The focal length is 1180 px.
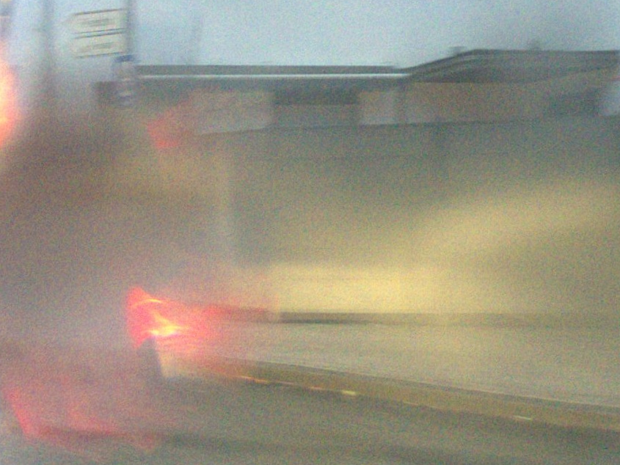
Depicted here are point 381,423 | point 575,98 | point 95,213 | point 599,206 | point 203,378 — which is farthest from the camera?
point 575,98

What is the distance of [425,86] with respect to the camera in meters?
18.3

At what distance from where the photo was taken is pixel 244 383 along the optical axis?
10111mm

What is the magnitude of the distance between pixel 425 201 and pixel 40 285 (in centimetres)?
688

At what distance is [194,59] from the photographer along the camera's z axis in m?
17.3

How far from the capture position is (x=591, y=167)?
38.0 ft

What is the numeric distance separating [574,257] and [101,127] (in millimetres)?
7982

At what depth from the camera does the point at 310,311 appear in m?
12.5

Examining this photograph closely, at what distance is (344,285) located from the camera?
40.2 feet

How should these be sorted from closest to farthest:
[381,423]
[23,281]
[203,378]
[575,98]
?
[381,423] → [203,378] → [23,281] → [575,98]

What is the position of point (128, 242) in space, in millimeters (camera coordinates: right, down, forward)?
(-2278, 120, 14939)

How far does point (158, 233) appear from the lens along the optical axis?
14.3 metres

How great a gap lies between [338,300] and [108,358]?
251 cm

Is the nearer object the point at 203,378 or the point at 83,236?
the point at 203,378

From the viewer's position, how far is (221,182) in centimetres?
1320

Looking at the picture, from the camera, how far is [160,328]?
12158mm

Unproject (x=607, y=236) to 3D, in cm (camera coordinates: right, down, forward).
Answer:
(292, 4, 1156)

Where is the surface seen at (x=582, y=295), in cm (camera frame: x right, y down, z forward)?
(269, 60, 1162)

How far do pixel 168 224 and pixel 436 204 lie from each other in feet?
11.9

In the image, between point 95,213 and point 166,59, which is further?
point 166,59

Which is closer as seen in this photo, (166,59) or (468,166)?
(468,166)

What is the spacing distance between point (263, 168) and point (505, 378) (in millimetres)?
4439

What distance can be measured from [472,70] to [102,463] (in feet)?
41.2
